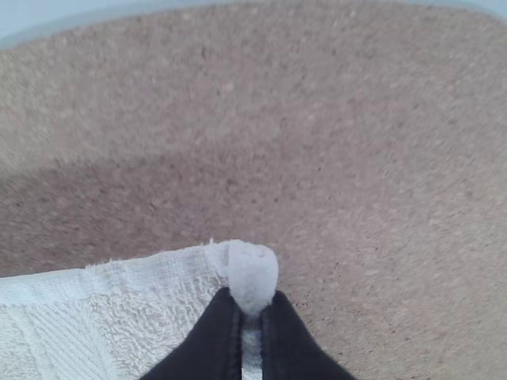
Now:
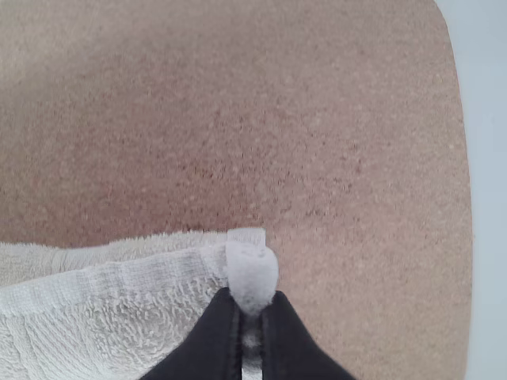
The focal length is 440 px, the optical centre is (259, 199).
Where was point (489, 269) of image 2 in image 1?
out of view
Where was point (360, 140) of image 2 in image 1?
[451, 327]
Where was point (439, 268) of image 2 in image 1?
out of view
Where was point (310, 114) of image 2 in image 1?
[395, 306]
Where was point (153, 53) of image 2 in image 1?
[153, 222]
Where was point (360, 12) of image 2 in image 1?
[470, 129]
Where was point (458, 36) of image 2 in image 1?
out of view
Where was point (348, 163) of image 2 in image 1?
[434, 356]
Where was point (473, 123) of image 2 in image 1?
out of view
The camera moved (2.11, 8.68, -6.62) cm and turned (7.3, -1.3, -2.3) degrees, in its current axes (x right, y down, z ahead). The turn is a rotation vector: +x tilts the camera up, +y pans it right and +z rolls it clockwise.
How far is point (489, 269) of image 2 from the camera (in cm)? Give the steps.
In image 1: out of view, so can't triangulate
Depth by eye ≈ 18.7 cm
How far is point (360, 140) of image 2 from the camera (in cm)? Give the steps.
In image 1: (451, 327)
Lens distortion: too large to triangulate
Depth by eye ≈ 18.5 cm
